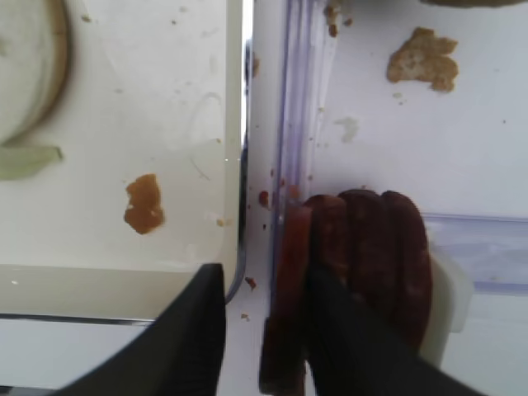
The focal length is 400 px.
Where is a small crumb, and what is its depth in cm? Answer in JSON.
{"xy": [143, 203], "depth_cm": 17.0}
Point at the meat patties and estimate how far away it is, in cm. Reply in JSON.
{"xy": [289, 304], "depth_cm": 10.9}
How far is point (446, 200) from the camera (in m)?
0.168
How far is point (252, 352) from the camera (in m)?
0.193
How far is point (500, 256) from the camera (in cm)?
17.4
